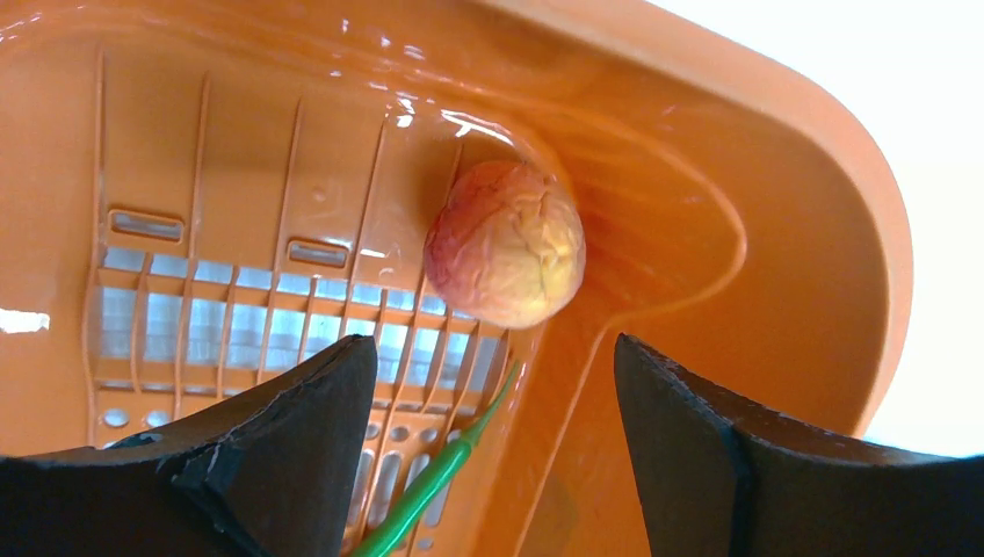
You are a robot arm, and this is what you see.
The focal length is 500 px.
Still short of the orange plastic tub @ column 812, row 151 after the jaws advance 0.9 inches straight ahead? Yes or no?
no
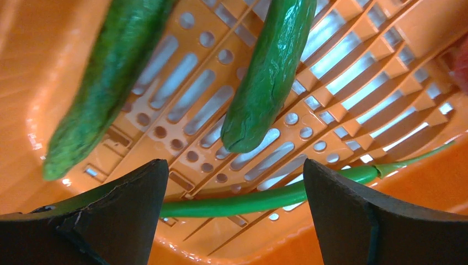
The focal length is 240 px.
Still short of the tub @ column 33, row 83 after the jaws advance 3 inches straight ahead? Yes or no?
no
